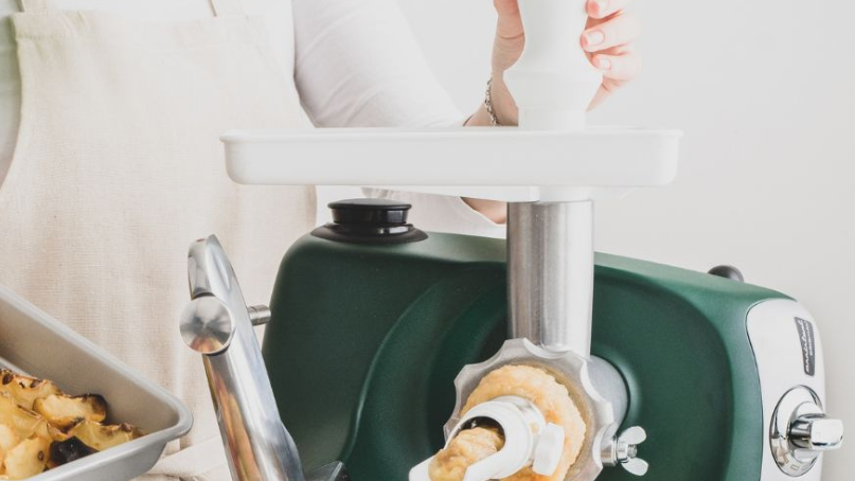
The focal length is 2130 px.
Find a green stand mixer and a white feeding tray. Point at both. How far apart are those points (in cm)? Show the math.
Green stand mixer: pixel (491, 308), depth ≈ 138.2 cm
White feeding tray: pixel (461, 159), depth ≈ 117.7 cm
Gap across the image ≈ 8.5 cm
Depth gap = 138.2 - 117.7 = 20.5 cm
Straight-line distance = sqrt(gap across the image^2 + depth gap^2) = sqrt(8.5^2 + 20.5^2) = 22.2 cm
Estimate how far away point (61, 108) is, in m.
1.810
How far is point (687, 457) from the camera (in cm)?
136.7
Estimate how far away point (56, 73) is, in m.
1.797
